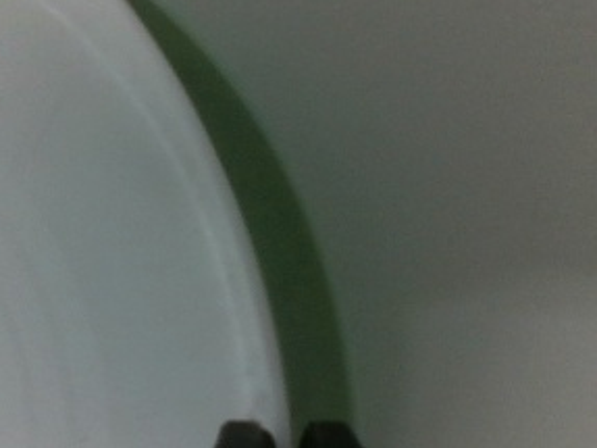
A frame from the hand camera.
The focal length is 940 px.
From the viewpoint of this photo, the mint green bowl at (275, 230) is 6.1 inches away.
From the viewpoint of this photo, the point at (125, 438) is 5.9 inches away.
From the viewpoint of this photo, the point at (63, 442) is 6.0 inches away.
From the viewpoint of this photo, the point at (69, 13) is 6.2 inches away.
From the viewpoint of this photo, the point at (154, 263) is 5.9 inches away.
